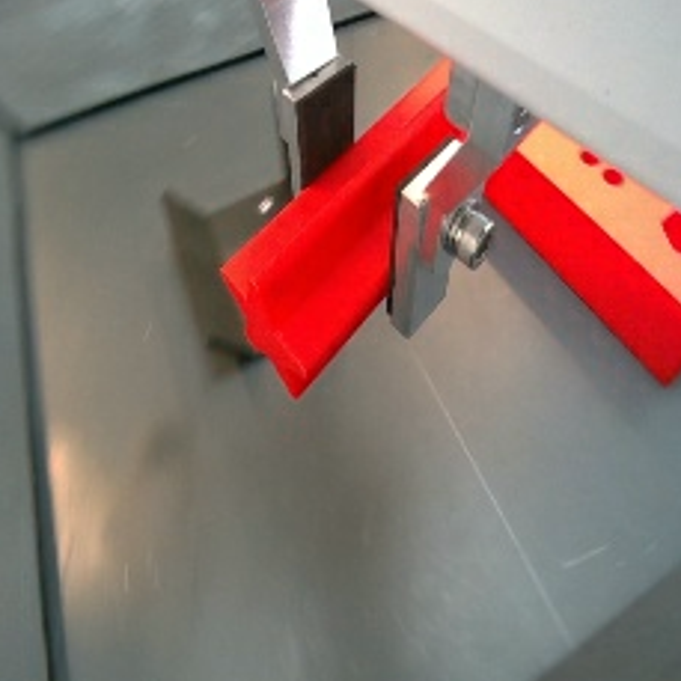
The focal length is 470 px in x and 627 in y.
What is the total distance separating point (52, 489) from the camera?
0.953ft

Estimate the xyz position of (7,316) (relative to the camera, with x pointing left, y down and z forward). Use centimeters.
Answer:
(24.2, -1.3, 33.6)

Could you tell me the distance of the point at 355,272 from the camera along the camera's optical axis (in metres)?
0.145

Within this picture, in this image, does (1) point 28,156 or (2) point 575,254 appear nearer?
(2) point 575,254

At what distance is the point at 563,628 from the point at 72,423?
31.5 centimetres

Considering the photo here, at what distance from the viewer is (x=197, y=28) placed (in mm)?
482

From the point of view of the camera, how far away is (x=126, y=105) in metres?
0.474

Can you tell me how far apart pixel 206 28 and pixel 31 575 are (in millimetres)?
413

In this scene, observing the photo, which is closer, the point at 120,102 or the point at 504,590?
the point at 504,590

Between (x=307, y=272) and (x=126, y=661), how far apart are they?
0.207 metres

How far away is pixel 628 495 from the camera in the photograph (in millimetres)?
274

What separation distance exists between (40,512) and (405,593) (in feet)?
0.736

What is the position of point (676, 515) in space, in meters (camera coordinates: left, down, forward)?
(-0.197, 0.077, 0.267)

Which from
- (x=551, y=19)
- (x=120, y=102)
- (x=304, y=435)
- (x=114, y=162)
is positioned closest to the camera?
(x=551, y=19)

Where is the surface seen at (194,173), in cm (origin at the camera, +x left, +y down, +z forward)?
(13.2, -11.3, 42.2)

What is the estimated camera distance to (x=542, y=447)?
0.290 metres

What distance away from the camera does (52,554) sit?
27.2cm

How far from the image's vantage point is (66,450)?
0.302m

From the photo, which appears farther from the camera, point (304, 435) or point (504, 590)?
point (304, 435)

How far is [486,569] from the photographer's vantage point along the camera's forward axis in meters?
0.258

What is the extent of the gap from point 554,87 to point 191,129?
1.454ft

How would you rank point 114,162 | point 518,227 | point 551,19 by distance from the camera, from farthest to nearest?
point 114,162 → point 518,227 → point 551,19

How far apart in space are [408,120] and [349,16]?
1.385ft
